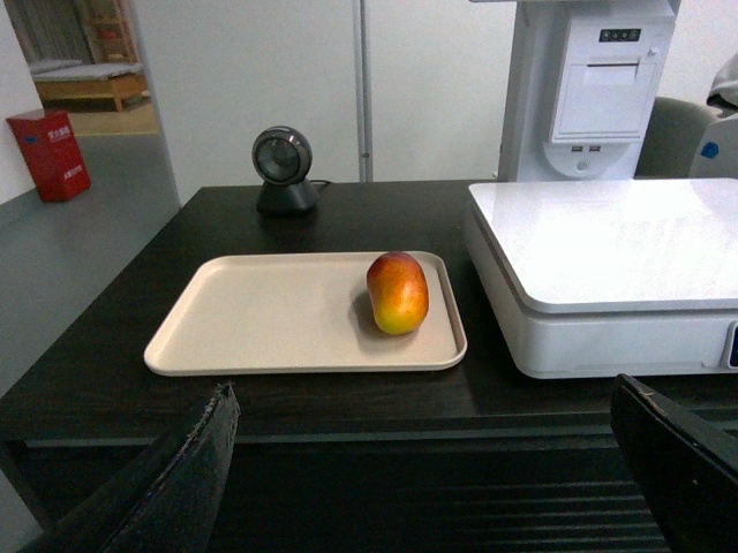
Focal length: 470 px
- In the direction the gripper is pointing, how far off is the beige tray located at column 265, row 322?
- ~32.4 cm
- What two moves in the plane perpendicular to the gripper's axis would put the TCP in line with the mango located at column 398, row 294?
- right 1.1 cm, then down 16.0 cm
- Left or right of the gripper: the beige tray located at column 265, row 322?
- left
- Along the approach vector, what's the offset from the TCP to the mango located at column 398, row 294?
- ~29.8 cm
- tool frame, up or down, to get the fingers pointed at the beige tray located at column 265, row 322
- down
